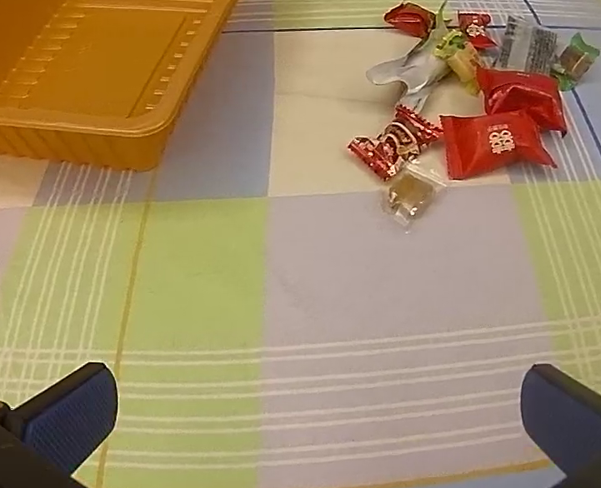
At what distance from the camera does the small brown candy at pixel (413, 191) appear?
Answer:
13.5 in
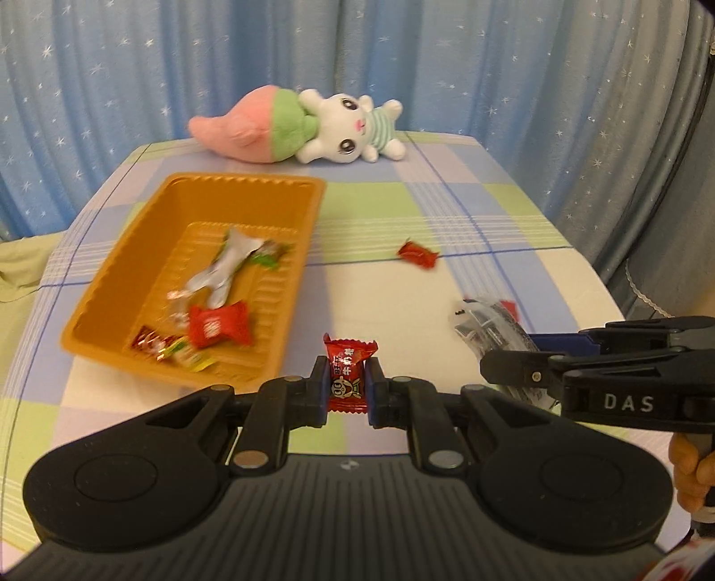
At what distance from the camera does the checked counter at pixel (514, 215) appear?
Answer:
18.6 in
